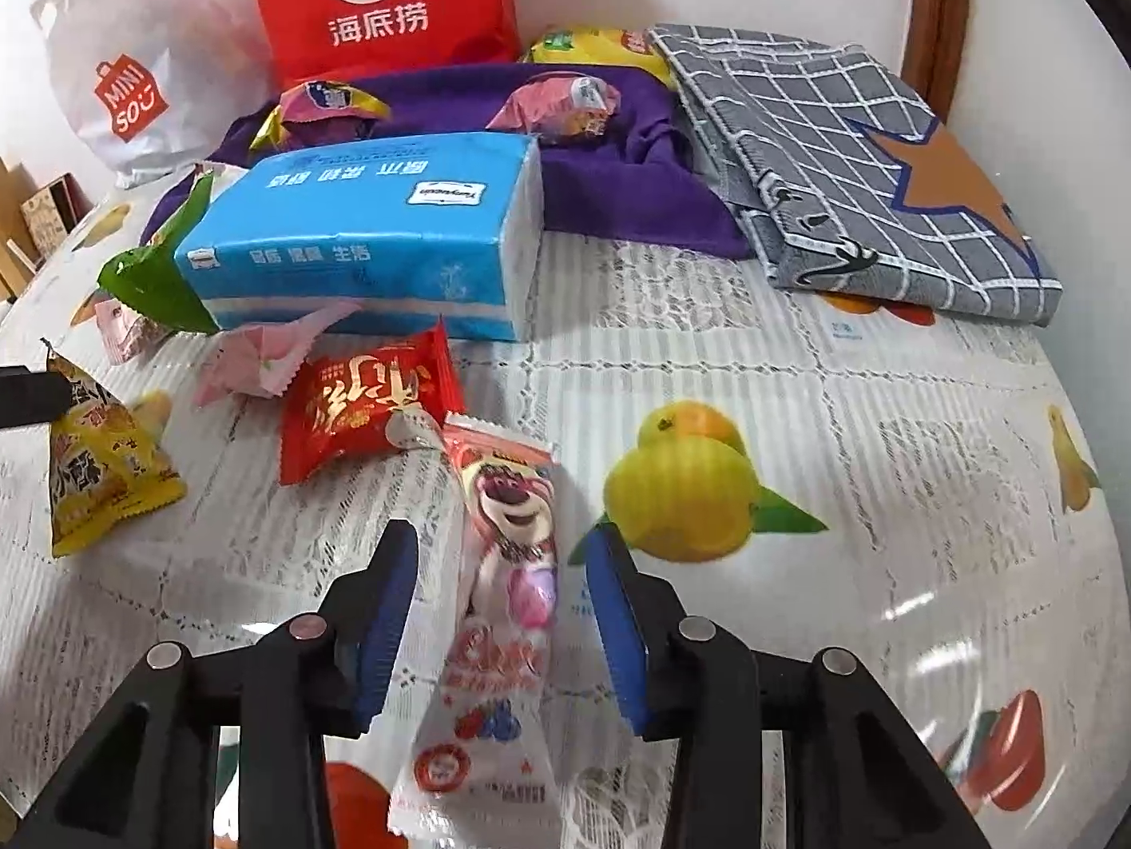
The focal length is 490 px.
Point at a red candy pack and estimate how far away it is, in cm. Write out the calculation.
Position in the image: (382, 400)
Edge pixels: (351, 356), (374, 453)
Apparent size = √((374 - 351)² + (453 - 356)²) = 100 px
Physical size ≈ 3.5 cm
Depth = focal length × physical size / apparent size = 490 × 3.5 / 100 = 17.1 cm
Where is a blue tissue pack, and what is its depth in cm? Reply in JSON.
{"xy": [418, 227], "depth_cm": 15.8}
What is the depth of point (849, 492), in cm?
14.2
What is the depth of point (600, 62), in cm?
33.8
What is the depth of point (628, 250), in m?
0.228
